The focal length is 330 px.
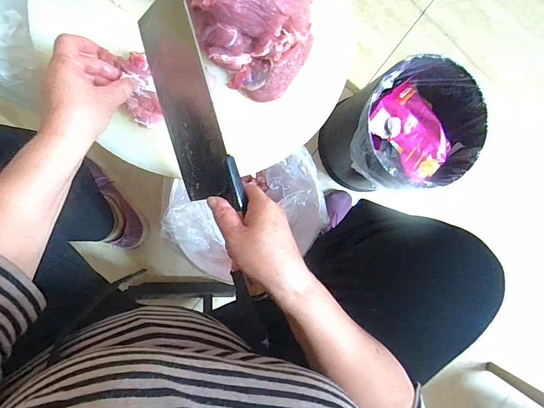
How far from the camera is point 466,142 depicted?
22.94 inches

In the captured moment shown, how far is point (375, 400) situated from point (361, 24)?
0.77m

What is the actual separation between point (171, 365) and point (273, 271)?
4.35 inches

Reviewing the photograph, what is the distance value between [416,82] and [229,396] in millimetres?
611

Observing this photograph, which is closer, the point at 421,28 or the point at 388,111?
the point at 388,111

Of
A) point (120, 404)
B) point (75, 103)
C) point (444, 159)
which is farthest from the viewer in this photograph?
point (444, 159)

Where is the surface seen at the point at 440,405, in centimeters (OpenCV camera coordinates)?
(43.8, 52.2, 86.3)

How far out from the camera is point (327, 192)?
0.74 metres

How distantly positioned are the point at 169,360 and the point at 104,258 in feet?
1.78

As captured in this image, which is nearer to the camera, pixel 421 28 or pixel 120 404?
pixel 120 404

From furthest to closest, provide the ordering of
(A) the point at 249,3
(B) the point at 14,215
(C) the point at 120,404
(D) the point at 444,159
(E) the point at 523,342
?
(E) the point at 523,342 → (D) the point at 444,159 → (A) the point at 249,3 → (B) the point at 14,215 → (C) the point at 120,404

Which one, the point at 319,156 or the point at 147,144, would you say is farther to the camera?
the point at 319,156

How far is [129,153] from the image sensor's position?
426 millimetres

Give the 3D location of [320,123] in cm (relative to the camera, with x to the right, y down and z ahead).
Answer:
(6.8, -11.4, 47.0)

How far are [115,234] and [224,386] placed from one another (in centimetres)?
46.6

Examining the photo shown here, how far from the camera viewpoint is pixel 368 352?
0.31 m

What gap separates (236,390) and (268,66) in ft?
1.19

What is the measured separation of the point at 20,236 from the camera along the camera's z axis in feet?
0.95

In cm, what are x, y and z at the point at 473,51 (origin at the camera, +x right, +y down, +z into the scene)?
(52.0, -39.2, 85.6)

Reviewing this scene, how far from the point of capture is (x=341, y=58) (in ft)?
1.65

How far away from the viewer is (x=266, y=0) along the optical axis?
0.38 meters

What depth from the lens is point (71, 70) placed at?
32.8 centimetres

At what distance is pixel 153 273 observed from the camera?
723 millimetres
